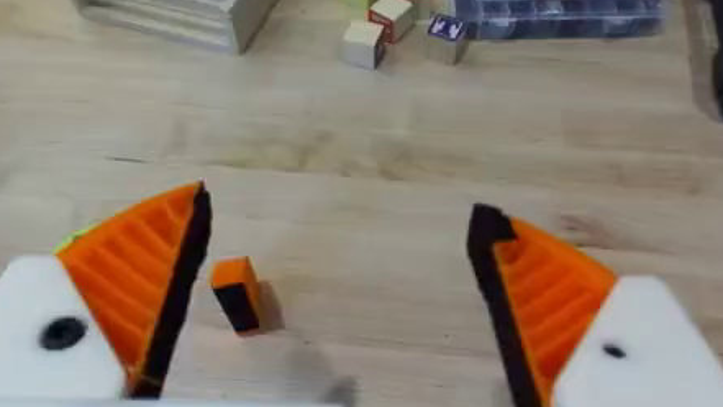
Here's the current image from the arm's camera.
Input: Give me the depth of point (233, 383).
A. 15.9 inches
B. 24.7 inches
C. 38.4 inches
Output: A
Input: Give me the depth of point (384, 94).
A. 58.7 inches
B. 20.9 inches
C. 12.5 inches
D. 35.0 inches
Output: B
Input: At what distance from the camera does point (268, 120) appear?
A. 20.4 inches
B. 43.5 inches
Output: A
